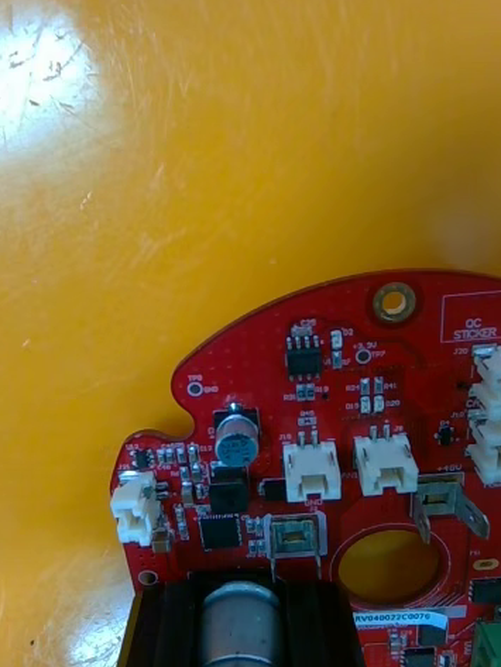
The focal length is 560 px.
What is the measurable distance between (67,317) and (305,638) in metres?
0.062

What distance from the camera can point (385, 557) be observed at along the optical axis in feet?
0.316

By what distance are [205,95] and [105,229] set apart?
2.5cm

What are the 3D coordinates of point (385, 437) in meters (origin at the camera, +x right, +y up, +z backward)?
(0.021, -0.016, -0.087)

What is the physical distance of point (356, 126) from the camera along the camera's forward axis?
0.086m

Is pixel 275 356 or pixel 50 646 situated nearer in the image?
pixel 275 356

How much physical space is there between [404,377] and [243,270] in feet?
0.099

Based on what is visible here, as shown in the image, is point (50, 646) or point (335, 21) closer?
point (335, 21)

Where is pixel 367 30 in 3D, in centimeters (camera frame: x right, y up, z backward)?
(1.7, 4.5, -8.3)

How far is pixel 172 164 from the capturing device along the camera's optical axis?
0.278 feet

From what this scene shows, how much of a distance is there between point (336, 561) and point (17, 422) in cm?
5.9

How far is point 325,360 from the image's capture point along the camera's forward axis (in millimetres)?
84

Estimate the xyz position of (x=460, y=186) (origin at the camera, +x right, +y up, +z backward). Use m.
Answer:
(0.034, 0.023, -0.089)

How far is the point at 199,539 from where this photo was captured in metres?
0.092

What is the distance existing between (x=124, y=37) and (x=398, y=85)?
4.1 centimetres

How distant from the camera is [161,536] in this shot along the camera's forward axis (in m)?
0.092

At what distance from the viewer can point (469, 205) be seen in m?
0.090

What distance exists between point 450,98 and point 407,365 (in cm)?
4.2

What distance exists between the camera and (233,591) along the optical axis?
91 millimetres

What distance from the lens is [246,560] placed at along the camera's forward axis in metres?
0.094
